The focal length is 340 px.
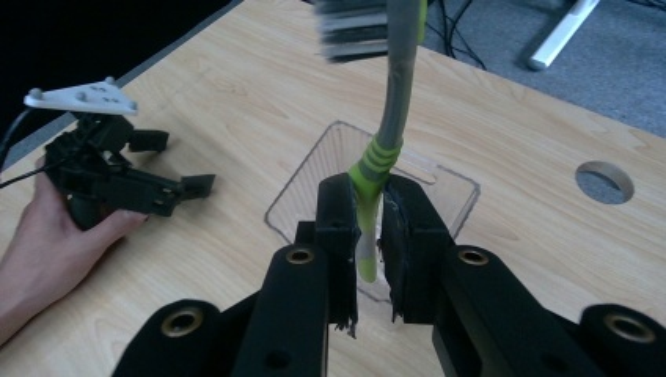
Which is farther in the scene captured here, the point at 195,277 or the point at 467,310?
the point at 195,277

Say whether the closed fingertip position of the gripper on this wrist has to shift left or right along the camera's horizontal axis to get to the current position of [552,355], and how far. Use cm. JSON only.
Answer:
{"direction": "right", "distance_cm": 2.3}

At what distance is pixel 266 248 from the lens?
12.77 inches

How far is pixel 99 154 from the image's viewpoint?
0.28 metres

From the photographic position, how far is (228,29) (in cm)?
51.9

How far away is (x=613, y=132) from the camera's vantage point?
359 mm

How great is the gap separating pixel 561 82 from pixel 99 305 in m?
1.52

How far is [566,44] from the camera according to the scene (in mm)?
1359

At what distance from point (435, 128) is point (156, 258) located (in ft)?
1.05

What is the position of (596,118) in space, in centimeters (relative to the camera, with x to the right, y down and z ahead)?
(28.8, -7.6, 37.0)

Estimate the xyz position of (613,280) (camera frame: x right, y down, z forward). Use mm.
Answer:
(233, 77, 281)

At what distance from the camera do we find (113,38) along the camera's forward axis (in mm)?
592

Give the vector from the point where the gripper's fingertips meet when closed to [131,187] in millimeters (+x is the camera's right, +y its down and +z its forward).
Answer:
(-177, -7, 172)

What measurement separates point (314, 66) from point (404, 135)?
0.16 metres

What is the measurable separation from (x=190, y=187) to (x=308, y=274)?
29.3cm

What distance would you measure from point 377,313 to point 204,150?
0.868 feet

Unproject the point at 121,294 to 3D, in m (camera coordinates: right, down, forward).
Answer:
(-0.195, 0.099, 0.314)

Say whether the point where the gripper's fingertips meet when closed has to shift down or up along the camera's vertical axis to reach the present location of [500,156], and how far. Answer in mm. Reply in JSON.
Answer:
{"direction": "up", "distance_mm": 40}

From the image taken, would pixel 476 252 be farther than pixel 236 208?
No

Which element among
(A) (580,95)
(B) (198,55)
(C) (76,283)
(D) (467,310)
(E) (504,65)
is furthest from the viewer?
(E) (504,65)

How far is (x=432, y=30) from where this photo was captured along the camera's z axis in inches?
59.05

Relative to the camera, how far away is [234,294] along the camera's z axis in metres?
0.30

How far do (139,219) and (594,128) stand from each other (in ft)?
1.54

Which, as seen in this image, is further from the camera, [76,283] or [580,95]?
[580,95]

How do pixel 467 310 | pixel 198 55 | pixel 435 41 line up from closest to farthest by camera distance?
pixel 467 310, pixel 198 55, pixel 435 41

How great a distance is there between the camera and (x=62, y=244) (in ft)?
0.95

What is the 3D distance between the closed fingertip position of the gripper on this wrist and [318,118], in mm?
309
